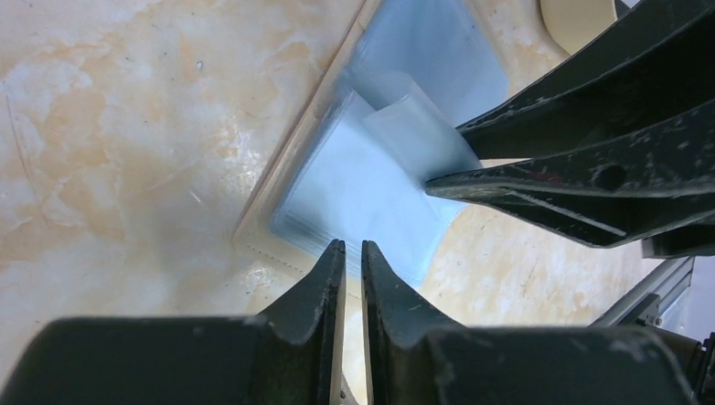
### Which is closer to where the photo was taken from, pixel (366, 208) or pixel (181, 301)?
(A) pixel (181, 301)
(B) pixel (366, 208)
A

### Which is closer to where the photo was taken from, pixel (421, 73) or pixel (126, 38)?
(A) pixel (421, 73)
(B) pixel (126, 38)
B

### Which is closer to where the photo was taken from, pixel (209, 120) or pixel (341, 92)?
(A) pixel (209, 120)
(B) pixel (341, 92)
A

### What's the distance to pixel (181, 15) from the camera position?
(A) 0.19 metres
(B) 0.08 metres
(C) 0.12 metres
C

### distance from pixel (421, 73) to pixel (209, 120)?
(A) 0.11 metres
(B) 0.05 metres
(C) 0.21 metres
A

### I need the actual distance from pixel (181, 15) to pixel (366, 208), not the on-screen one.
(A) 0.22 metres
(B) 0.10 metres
B

